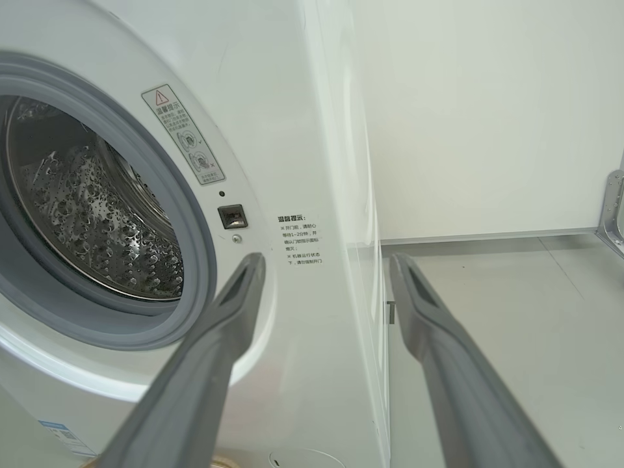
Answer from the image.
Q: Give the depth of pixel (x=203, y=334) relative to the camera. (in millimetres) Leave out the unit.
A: 71
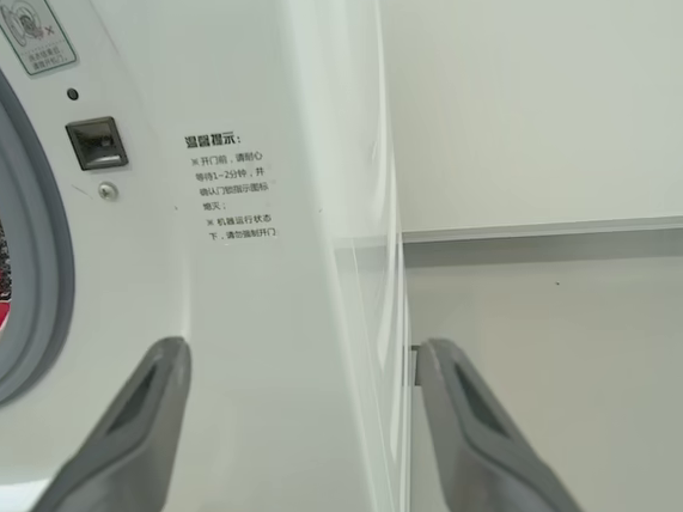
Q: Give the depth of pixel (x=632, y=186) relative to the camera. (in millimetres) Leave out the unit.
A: 838
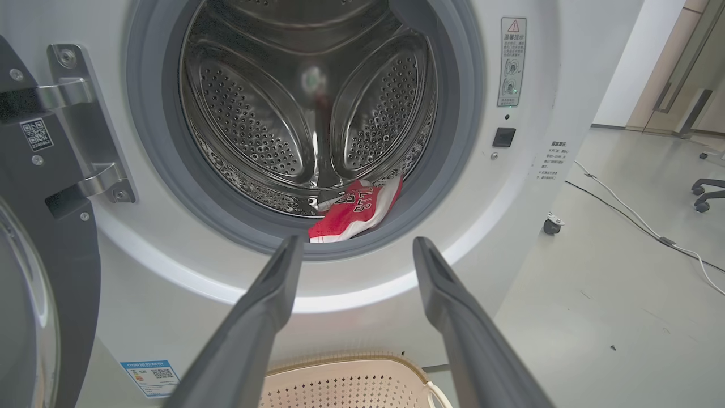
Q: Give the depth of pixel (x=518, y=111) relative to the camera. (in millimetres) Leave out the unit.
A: 273
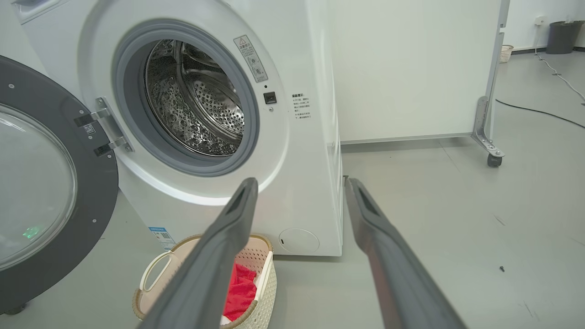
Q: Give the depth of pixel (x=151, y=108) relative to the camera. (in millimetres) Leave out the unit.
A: 546
